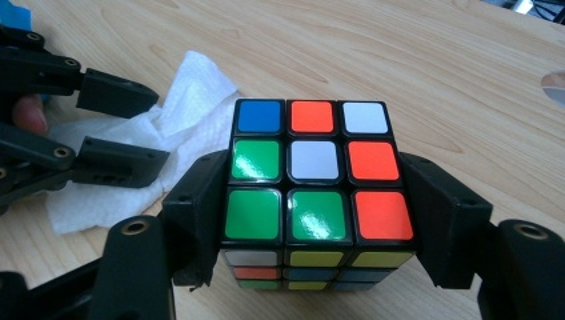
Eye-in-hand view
Would lifting the tissue straight up in the picture leave it on the right side of the image?
no
Which way does the tissue slide in the picture if it's pulled toward the scrambled multicoloured plastic puzzle cube located at x=319, y=234, left or right?
right
In a depth map coloured red for near and blue for far, would the tissue be bluer than the scrambled multicoloured plastic puzzle cube located at x=319, y=234?
yes
If the camera's view of one object were obstructed by the other after lining them up, which would be getting obstructed, the scrambled multicoloured plastic puzzle cube located at x=319, y=234 or the tissue?
the tissue
Discarding the one that sits lower in the picture, which of the tissue or the scrambled multicoloured plastic puzzle cube located at x=319, y=234 is kept?
the tissue
